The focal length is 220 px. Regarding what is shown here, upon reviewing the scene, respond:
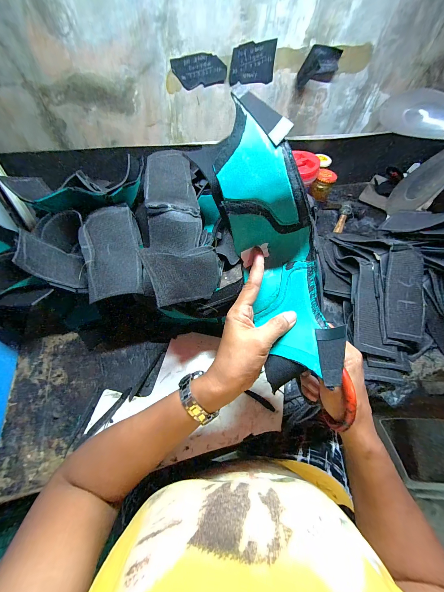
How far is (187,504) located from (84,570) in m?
0.09

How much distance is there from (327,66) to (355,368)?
690mm

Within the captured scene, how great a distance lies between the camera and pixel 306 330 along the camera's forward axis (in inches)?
9.85

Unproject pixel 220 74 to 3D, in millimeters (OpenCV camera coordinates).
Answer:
(-3, -502, 506)

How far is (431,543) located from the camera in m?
0.24

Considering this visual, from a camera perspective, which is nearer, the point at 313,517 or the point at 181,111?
the point at 313,517

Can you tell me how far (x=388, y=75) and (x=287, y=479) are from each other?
91.9 cm

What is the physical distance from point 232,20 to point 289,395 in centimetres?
73.3

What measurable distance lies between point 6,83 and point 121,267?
46.1 cm

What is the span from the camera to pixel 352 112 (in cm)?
63.9

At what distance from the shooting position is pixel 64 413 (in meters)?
0.37

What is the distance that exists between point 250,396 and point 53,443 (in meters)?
0.32

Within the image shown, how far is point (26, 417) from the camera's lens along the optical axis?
365 millimetres

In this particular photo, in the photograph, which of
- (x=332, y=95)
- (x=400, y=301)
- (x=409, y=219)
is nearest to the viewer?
(x=400, y=301)

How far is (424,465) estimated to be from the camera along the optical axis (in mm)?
1043

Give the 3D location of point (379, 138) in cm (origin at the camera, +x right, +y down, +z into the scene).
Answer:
(51.4, -51.4, 73.2)

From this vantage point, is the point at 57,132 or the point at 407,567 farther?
the point at 57,132

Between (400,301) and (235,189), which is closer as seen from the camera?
(235,189)

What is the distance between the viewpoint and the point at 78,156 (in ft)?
1.86

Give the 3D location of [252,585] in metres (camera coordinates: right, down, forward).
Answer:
(0.023, 0.217, 0.167)

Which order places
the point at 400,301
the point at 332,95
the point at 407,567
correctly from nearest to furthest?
the point at 407,567 → the point at 400,301 → the point at 332,95

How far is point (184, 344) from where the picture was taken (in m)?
0.42

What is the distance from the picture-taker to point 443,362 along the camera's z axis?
45.1 cm
